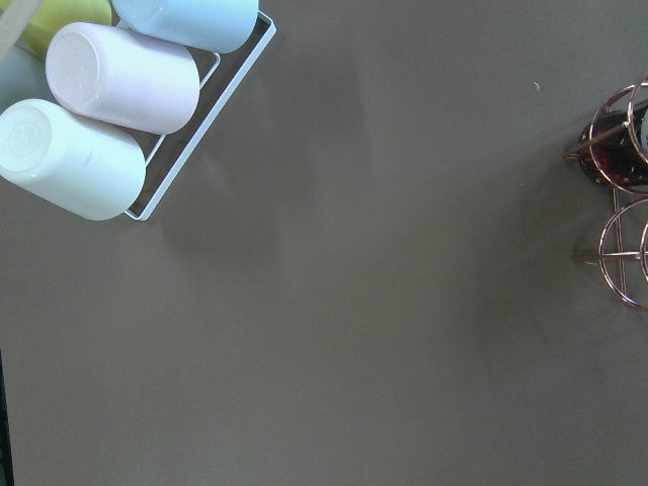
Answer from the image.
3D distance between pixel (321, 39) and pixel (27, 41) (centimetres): 24.5
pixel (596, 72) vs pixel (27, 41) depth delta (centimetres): 6.4
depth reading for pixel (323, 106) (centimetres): 44.6
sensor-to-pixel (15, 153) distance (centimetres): 30.0
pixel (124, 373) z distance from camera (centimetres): 45.6
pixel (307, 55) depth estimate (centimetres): 44.9
